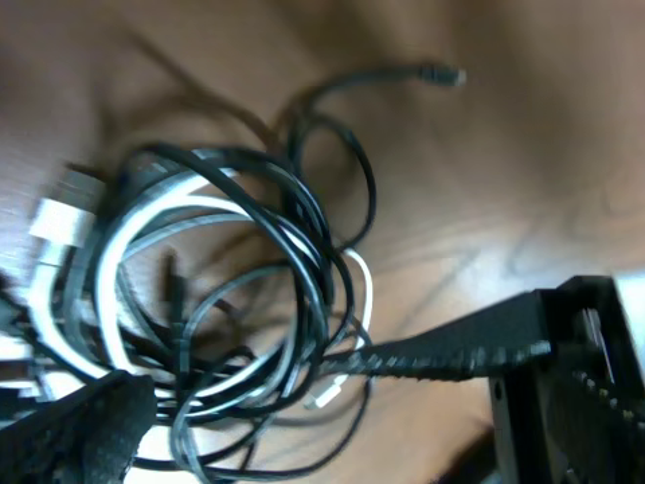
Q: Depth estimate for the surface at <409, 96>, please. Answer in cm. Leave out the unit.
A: 25.4
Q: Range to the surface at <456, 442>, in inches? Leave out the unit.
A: 14.8
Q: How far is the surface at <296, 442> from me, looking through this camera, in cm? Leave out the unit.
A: 26.5
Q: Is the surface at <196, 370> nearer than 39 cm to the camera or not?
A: Yep.
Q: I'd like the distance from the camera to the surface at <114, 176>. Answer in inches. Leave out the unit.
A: 6.9
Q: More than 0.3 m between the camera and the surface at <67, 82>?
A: Nope.
